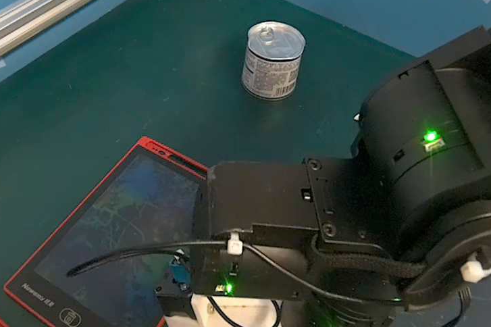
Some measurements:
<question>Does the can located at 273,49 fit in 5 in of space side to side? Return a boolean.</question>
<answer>true</answer>
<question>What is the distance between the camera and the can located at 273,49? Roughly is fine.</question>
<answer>Somewhere near 55 cm.</answer>
